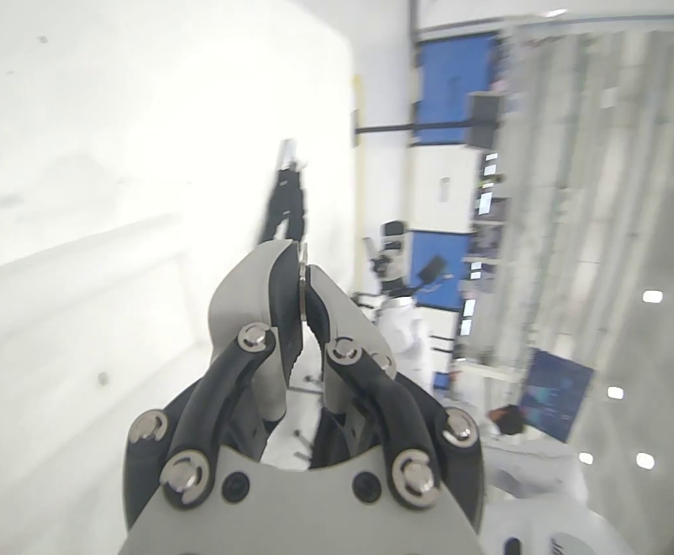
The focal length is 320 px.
Operator: Estimate how far pixel (x=551, y=417) lies from pixel (x=89, y=524) in the physical scene. (Unit: meters) Number only.
Robot: 4.15
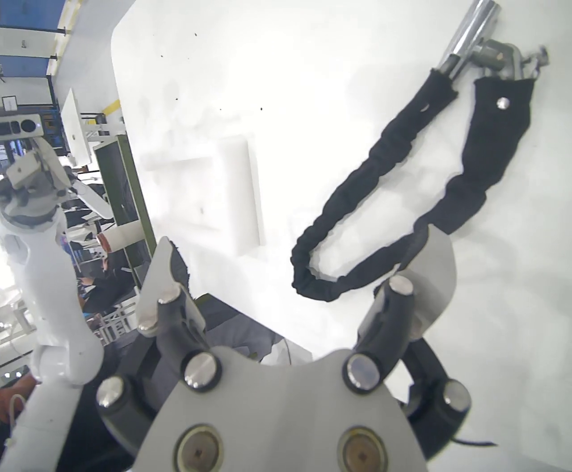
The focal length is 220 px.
Operator: Estimate how far pixel (x=485, y=391) lies from pixel (x=105, y=306) in the physical scene. (Unit: meters) Number only.
Robot: 3.19
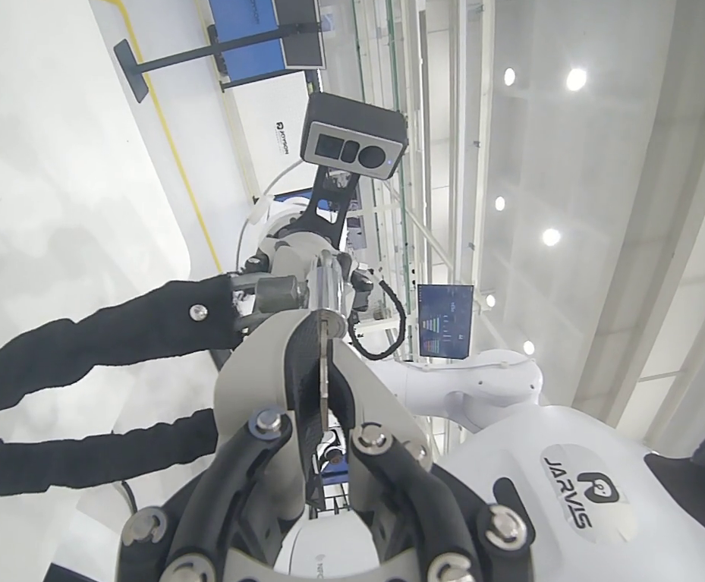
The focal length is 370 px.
Operator: Estimate how far pixel (x=605, y=100) lies from pixel (x=343, y=144) in the physical scene. (Unit: meters) Number only.
Robot: 4.35
